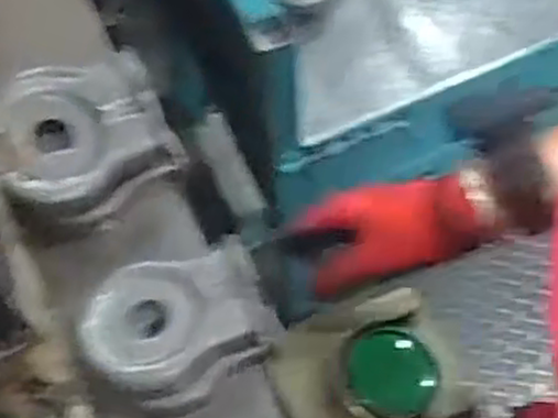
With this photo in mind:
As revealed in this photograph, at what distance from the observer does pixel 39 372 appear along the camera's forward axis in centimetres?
56.8

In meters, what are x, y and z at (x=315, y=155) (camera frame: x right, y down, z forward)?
(0.043, -0.063, 0.973)

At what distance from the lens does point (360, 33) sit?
51.17 inches

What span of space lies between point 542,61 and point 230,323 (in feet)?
1.931

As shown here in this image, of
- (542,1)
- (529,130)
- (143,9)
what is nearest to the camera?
(529,130)

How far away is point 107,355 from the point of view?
56.8 cm

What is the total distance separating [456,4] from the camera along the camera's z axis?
1.289 meters

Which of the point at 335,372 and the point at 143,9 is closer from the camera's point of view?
the point at 335,372

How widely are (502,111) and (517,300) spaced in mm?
508

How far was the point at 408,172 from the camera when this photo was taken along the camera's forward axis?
1120 millimetres

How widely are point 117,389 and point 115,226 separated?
14.9 cm

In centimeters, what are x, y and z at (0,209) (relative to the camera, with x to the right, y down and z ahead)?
(-18.5, 0.0, 56.6)

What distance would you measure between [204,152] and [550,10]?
782 mm

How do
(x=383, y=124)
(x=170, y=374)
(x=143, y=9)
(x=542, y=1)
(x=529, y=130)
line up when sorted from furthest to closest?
1. (x=143, y=9)
2. (x=542, y=1)
3. (x=383, y=124)
4. (x=170, y=374)
5. (x=529, y=130)

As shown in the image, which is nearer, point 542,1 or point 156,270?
point 156,270

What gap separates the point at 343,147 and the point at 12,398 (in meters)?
0.533

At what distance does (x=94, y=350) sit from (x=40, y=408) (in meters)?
0.050

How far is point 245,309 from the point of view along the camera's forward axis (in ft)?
1.902

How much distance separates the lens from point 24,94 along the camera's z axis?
627 mm

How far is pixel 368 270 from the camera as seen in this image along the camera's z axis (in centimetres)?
56.6

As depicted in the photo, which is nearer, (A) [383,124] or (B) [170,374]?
(B) [170,374]

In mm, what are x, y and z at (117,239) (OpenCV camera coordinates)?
(-128, 24, 666)

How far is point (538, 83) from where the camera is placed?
3.248 ft
